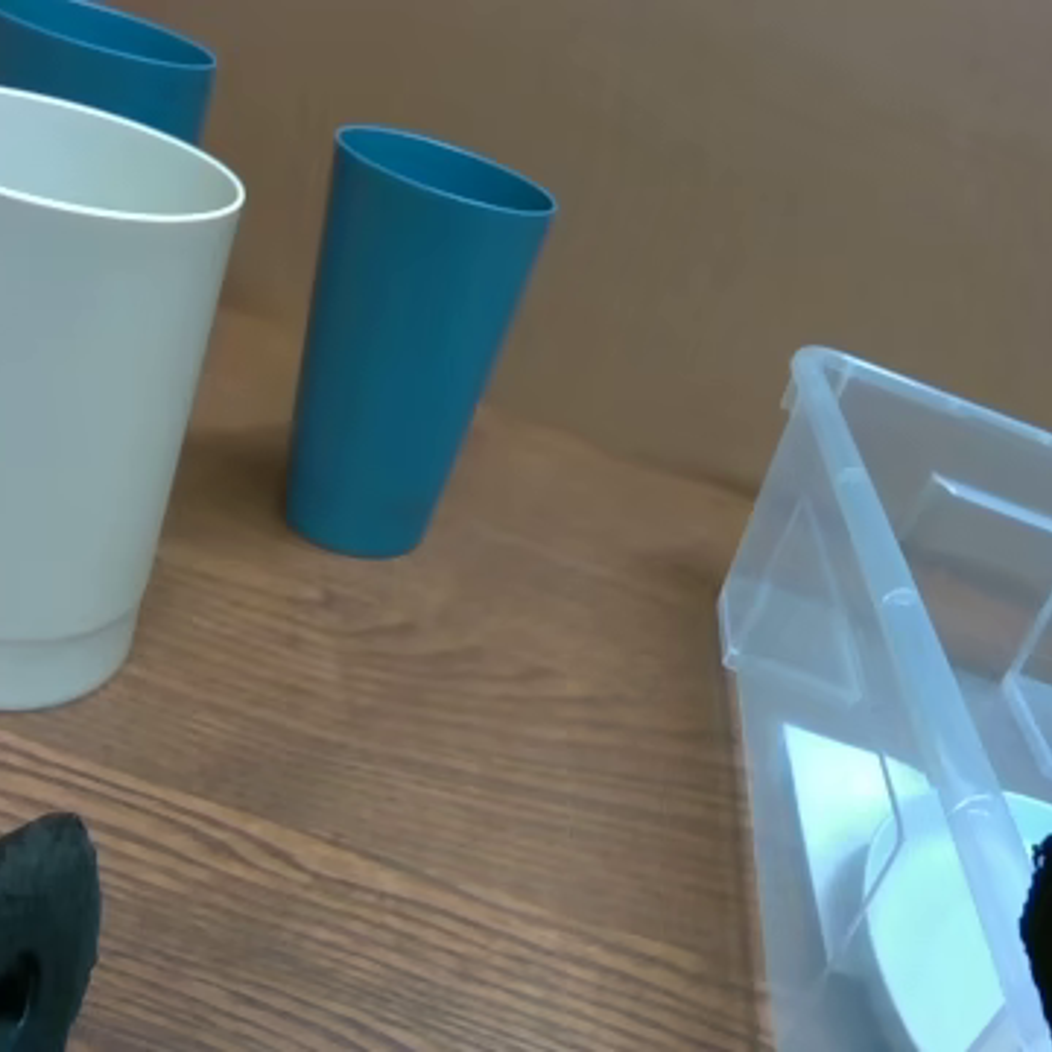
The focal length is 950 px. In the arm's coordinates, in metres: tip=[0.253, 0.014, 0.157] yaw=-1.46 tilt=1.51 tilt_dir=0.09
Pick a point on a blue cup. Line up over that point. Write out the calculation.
Blue cup: pixel (433, 229)
Spot straight below the gripper: below the picture
Offset right in the picture ≈ -0.048 m
Offset up in the picture ≈ 0.281 m
Picture right, in the arm's axes = (cos(yaw), sin(yaw)) = (cos(-1.46), sin(-1.46)) = (0.111, -0.994)
Picture up, in the arm's axes = (-sin(yaw), cos(yaw)) = (0.994, 0.111)
Move = offset right · picture right + offset up · picture up = -0.048 · (0.111, -0.994) + 0.281 · (0.994, 0.111) = (0.274, 0.079) m
New position = tip + move = (0.253, 0.014) + (0.274, 0.079) = (0.527, 0.093) m
Length of the move = √(0.274² + 0.079²) = 0.285 m
Lined up before moving (within 0.02 m)? 0.285 ≥ 0.02, so no
